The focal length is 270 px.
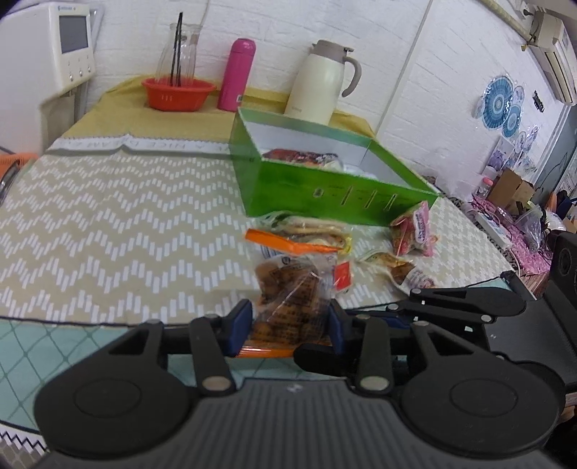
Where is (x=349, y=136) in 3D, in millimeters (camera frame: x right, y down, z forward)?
(101, -200, 489)

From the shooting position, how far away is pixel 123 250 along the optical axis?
0.648ft

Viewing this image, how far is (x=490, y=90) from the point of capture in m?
0.896

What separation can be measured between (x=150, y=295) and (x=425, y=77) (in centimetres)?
107.6

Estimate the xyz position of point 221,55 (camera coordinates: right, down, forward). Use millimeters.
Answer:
(-208, -500, 584)

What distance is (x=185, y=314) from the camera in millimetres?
178

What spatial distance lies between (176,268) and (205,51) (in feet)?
2.148

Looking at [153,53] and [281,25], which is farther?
[281,25]

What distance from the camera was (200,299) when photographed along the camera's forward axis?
19.2 centimetres

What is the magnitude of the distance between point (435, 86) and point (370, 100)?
31.7cm

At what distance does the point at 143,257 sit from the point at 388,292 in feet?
0.784

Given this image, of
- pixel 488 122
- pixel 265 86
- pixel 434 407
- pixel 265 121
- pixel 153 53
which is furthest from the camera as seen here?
pixel 488 122

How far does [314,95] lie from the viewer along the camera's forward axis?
64.3 cm

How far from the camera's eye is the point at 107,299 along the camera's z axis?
6.26 inches

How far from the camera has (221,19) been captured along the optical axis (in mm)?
511

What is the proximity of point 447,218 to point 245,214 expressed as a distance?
440 millimetres

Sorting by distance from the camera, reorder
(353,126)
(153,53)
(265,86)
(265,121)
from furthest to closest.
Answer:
(353,126)
(265,86)
(153,53)
(265,121)

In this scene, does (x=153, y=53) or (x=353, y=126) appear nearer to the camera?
(x=153, y=53)

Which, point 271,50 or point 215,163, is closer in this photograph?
point 215,163

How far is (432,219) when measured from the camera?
472 mm

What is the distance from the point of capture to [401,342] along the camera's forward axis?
0.095m

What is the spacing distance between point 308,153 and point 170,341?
0.410 m

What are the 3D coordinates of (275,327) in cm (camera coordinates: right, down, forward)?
(-1.1, 4.5, 13.3)
